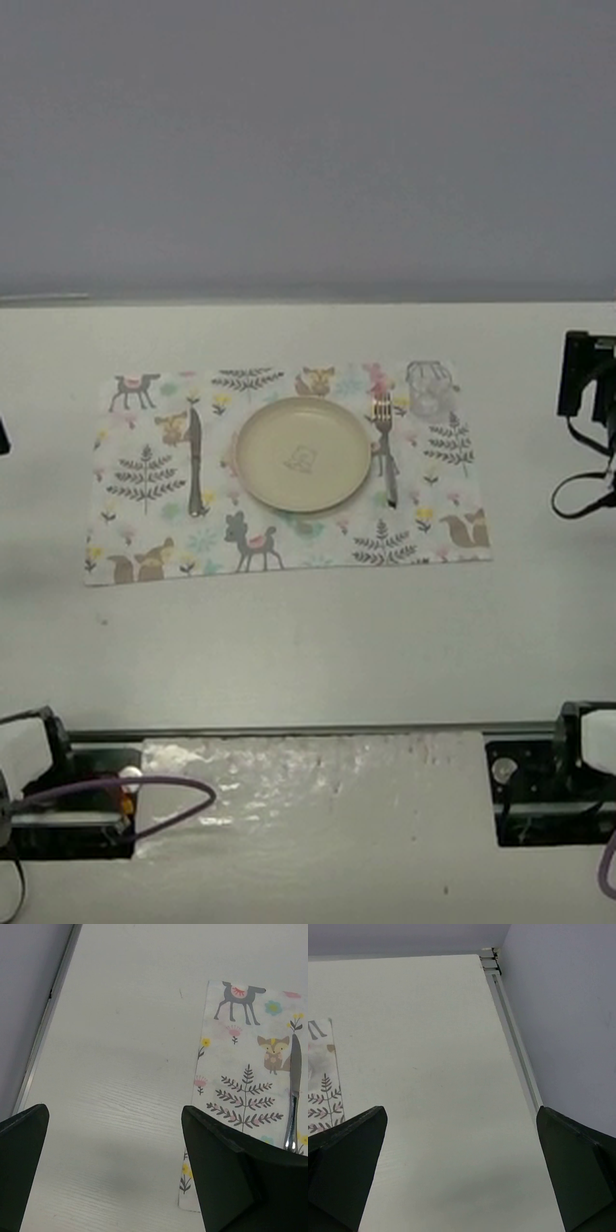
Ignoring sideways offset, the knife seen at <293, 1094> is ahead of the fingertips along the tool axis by 14cm.
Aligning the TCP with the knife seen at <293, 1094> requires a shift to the right.
